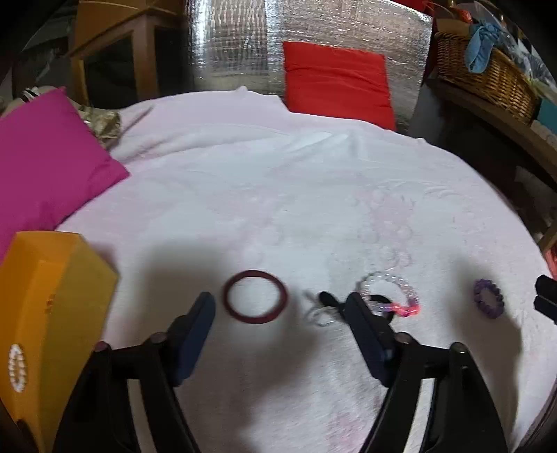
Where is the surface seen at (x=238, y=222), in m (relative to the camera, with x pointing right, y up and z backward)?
(-0.041, 0.018, -0.220)

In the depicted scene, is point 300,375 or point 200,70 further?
point 200,70

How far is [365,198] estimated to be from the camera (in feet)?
0.835

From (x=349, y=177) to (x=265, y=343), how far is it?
24.6 centimetres

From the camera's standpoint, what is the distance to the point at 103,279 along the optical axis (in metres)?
0.136

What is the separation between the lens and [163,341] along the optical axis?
0.227ft

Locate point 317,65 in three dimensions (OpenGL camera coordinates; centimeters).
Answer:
(13.9, 61.3, -55.9)

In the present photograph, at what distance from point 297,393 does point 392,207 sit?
9.20 inches

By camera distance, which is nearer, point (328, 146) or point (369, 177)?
point (369, 177)

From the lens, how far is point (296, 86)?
57.3 cm

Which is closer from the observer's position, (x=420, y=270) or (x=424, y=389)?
(x=424, y=389)

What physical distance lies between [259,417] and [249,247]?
0.146 meters

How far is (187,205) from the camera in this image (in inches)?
9.39

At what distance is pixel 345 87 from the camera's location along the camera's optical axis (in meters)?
0.558

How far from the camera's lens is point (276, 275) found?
0.182 metres

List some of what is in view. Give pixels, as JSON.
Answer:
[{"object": "dark red bangle", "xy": [256, 297]}]

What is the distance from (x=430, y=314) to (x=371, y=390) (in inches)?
3.54

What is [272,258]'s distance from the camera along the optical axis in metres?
0.193
